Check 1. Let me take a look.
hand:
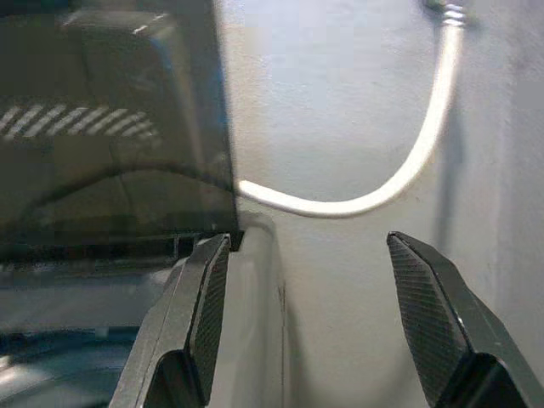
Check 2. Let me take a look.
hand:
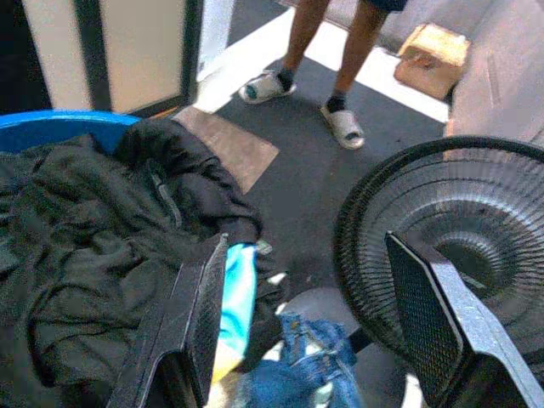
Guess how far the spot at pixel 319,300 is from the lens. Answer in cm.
Roughly 82.5 cm from the viewpoint.
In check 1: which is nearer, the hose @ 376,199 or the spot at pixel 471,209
The hose @ 376,199 is nearer.
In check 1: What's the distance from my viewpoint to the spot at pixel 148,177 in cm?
Close to 36.5 cm.
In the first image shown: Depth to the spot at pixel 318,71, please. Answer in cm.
48.6 cm from the camera.
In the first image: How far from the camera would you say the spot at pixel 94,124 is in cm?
Around 35.4 cm.
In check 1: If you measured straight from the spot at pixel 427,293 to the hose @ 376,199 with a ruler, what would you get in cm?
approx 28.1 cm
